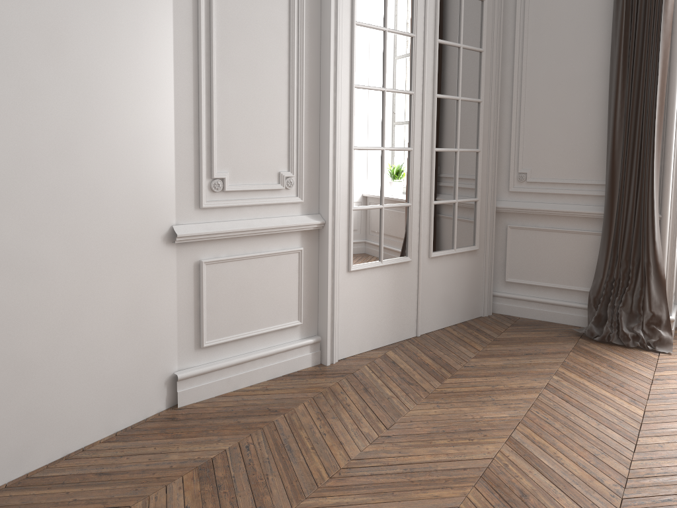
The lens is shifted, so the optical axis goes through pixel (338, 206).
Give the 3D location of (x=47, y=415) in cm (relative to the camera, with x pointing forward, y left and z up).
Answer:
(212, 106, -76)

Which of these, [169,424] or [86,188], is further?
[169,424]

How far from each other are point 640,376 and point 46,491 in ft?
9.12

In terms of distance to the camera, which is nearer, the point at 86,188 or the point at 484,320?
the point at 86,188

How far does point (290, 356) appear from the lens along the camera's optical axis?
3035mm

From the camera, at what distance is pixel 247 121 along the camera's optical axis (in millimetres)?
2787

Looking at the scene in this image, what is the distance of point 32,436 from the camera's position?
6.81 ft

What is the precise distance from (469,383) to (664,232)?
1685mm

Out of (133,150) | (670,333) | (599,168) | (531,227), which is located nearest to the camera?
(133,150)

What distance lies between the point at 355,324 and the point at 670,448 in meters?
1.60

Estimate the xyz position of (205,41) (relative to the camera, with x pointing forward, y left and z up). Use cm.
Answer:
(261, 59, 74)

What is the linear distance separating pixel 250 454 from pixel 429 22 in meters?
2.59

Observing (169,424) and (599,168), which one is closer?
(169,424)

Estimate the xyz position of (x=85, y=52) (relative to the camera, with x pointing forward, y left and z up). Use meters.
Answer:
(2.16, 0.94, 0.57)

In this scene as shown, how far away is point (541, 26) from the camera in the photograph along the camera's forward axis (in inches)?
156

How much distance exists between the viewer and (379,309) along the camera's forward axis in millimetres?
3430

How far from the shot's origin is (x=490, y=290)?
4.16 meters

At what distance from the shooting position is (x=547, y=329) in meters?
3.86

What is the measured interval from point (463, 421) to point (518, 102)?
94.0 inches

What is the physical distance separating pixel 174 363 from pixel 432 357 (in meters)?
1.44

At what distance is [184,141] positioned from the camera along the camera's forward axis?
2576 mm

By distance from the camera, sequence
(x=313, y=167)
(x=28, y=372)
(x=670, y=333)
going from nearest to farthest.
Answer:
(x=28, y=372) → (x=313, y=167) → (x=670, y=333)

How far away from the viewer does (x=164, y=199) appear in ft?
8.25
